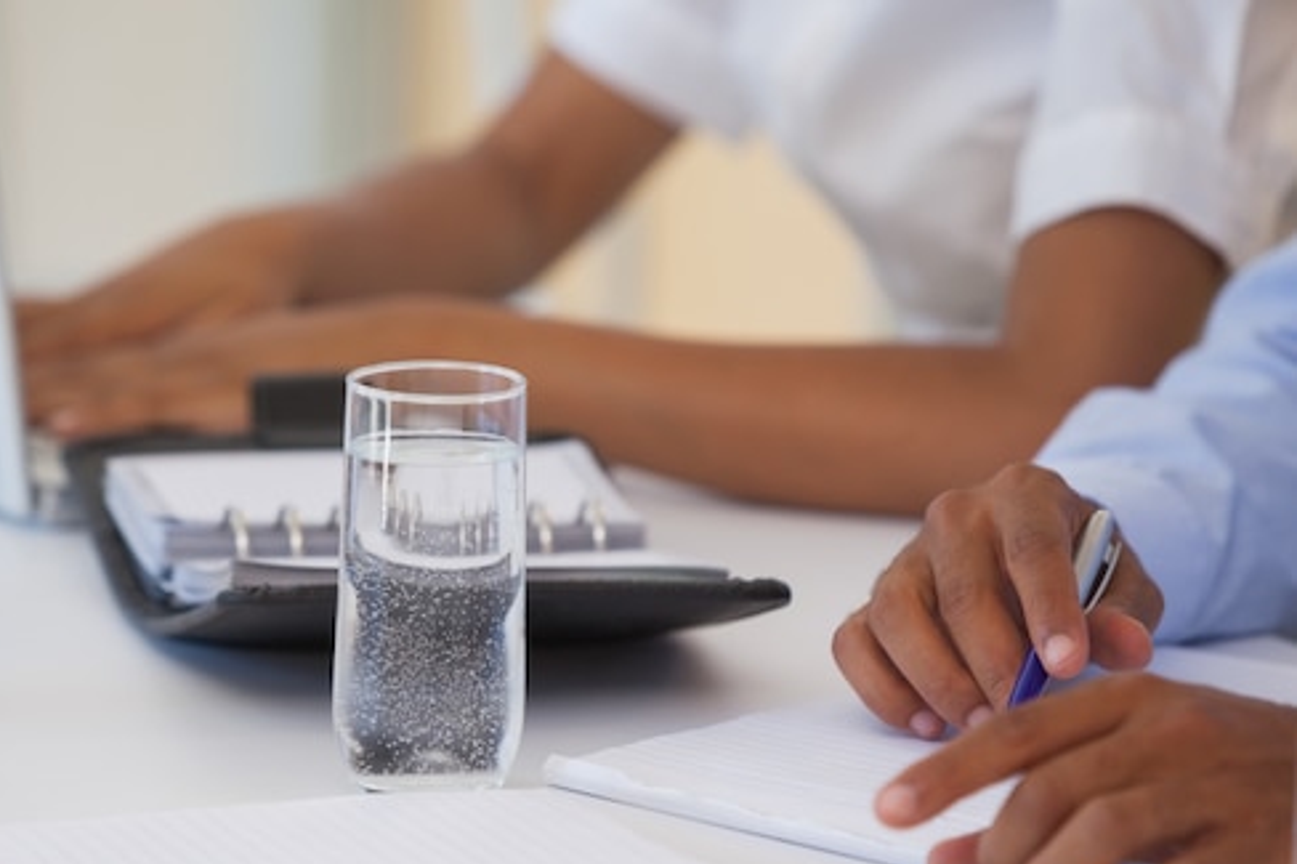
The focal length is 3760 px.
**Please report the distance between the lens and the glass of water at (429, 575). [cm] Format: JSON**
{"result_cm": 111.9}

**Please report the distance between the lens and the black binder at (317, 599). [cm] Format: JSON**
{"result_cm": 119.8}

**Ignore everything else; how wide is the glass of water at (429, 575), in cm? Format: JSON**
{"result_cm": 5.4}

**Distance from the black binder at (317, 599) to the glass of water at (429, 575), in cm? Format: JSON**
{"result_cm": 8.8}

